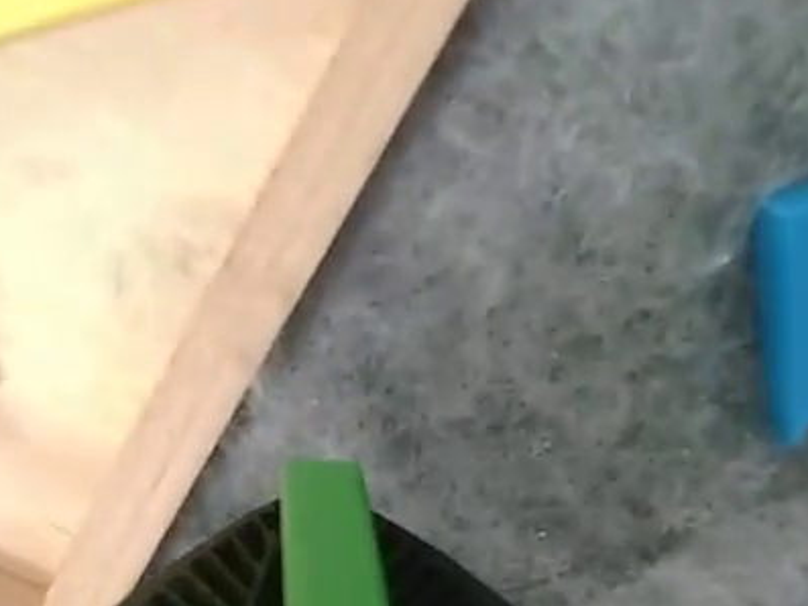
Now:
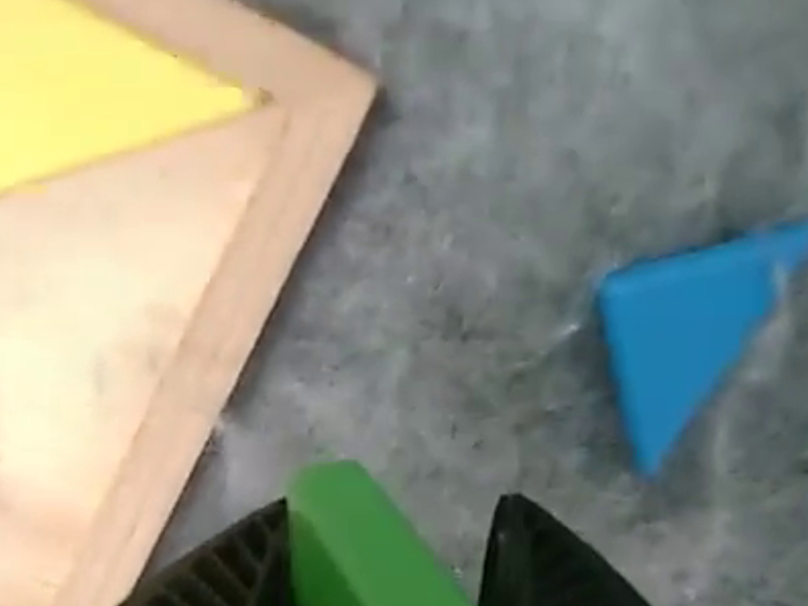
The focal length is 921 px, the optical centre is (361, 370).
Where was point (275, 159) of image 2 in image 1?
[366, 13]
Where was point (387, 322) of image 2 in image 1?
[488, 235]
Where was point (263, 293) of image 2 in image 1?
[338, 190]
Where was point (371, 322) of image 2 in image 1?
[468, 234]
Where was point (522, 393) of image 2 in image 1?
[646, 333]
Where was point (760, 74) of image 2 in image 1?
out of view
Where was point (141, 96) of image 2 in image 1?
out of view
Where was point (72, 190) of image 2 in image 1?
[102, 41]
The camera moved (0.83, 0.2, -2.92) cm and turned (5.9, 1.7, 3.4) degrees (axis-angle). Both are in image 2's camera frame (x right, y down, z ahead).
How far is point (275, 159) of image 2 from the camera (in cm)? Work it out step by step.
Match in image 1: (366, 13)
Lens distortion: small
Corrected for the turn = (366, 13) rotated by (-5.9, -1.7, -3.4) degrees = (321, 119)
Shift in x = 321 − 275 = 46 px
Pixels from centre = 321 − 361 = -40 px
Depth = (focal length × move right − pixels from centre × move ahead) / shift = (921 × 0.83 − (-40) × (-2.92)) / 46 = (764.43 − 116.8) / 46 = 647.63 / 46 = 14.1 cm
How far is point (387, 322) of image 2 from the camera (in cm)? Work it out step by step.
Match in image 1: (488, 235)
Lens distortion: small
Corrected for the turn = (488, 235) rotated by (-5.9, -1.7, -3.4) degrees = (454, 325)
Shift in x = 454 − 387 = 67 px
Pixels from centre = 454 − 361 = 93 px
Depth = (focal length × move right − pixels from centre × move ahead) / shift = (921 × 0.83 − 93 × (-2.92)) / 67 = (764.43 − (-271.56)) / 67 = 1035.99 / 67 = 15.5 cm
